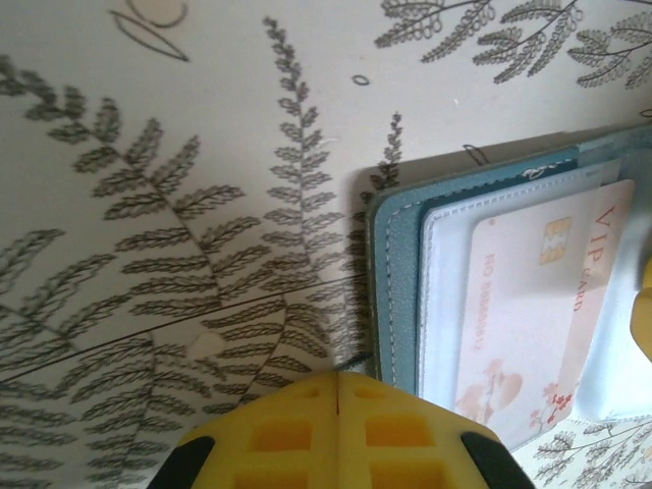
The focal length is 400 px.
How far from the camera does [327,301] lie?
85mm

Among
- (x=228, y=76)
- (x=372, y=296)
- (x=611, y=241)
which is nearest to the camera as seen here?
(x=228, y=76)

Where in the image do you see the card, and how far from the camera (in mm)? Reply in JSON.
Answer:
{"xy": [535, 306], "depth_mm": 103}

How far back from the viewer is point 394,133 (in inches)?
3.02

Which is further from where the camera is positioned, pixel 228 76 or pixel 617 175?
pixel 617 175

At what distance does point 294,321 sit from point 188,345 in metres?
0.02

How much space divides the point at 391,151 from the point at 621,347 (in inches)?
4.28

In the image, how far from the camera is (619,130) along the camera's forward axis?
4.11 inches

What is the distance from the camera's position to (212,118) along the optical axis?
62mm

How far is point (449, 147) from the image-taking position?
83 mm

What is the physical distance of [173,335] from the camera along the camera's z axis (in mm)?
73

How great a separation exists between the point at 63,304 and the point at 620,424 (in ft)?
0.75

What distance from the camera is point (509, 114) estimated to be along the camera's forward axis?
0.285 ft

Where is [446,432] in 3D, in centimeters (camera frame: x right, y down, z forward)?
(1.9, 3.0, 6.4)

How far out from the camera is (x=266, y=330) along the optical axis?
81mm

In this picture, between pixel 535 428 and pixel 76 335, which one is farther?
pixel 535 428

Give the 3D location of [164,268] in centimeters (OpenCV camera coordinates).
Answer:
(-2.8, 0.4, 6.8)

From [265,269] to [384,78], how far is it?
0.04 meters
